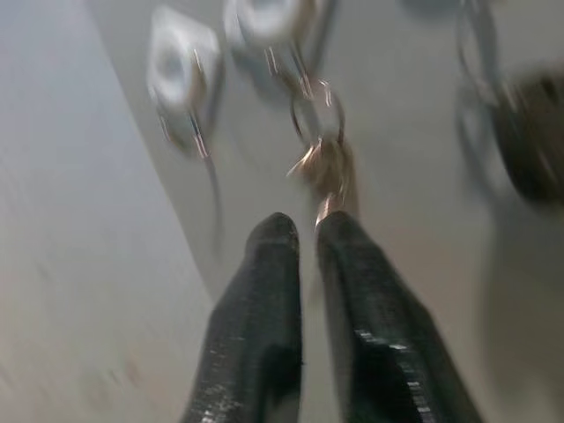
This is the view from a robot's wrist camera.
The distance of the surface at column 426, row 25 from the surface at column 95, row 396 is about 42.5 cm.
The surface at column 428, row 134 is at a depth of 10.4 cm.
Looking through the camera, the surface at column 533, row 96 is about 8.5 cm away.
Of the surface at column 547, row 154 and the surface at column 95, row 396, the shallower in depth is the surface at column 547, row 154.
